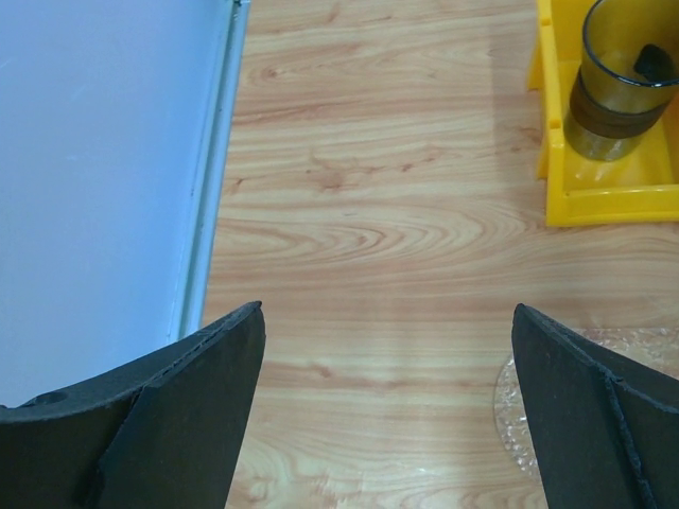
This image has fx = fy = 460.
Along the approach direction, how far must the gripper still advance to reach the amber cup?
A) 0.25 meters
B) 0.54 meters
Answer:
A
how much do we shift the wrist sideways to center the fingers on the amber cup
A) left by 0.19 meters
B) right by 0.19 meters
Answer:
B
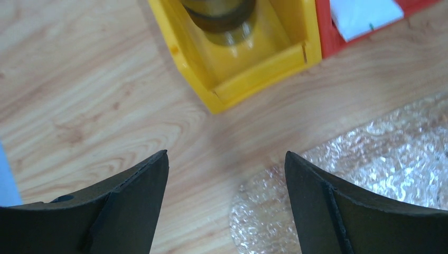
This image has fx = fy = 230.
Along the approach direction, how far must the gripper still advance to reach the yellow bin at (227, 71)?
A) 0.13 meters
B) 0.07 meters
C) 0.04 meters
D) 0.26 meters
Answer:
A
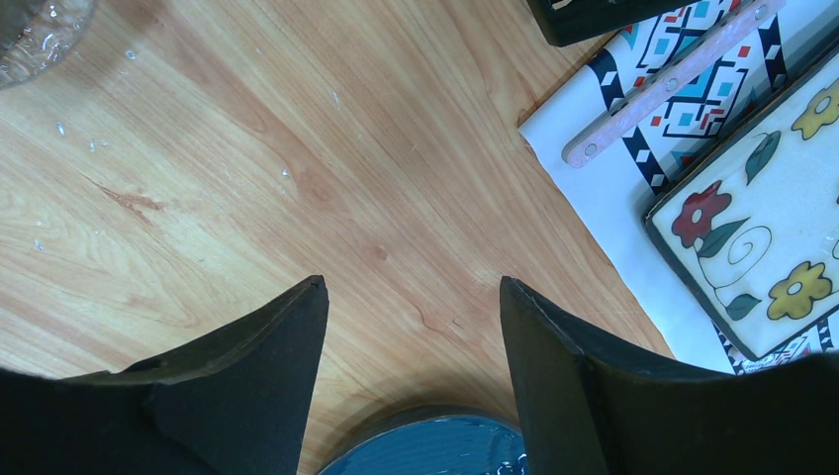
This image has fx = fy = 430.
Along the approach direction, how far must the gripper still advance to reach the floral plate at (744, 225)?
A) 0.09 meters
B) 0.04 meters
Answer:
A
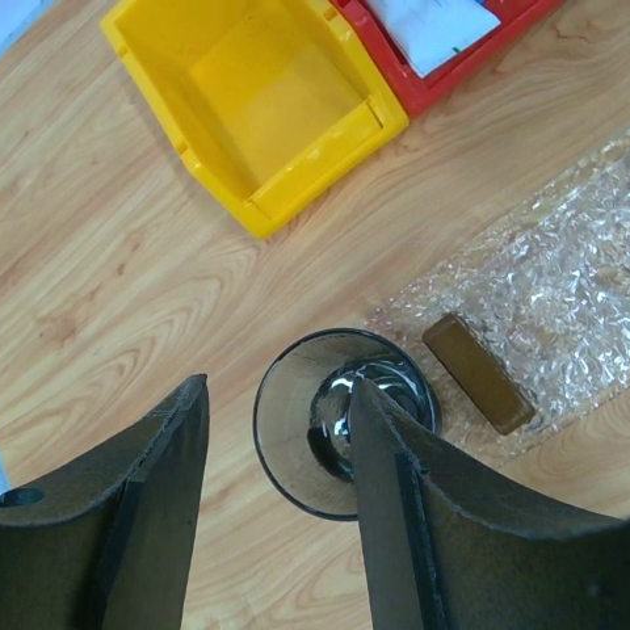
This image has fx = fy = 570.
Along the approach direction, how far must the gripper still advance to reach the brown block at (475, 368)?
A) 0.04 meters
B) 0.06 meters
Answer:
B
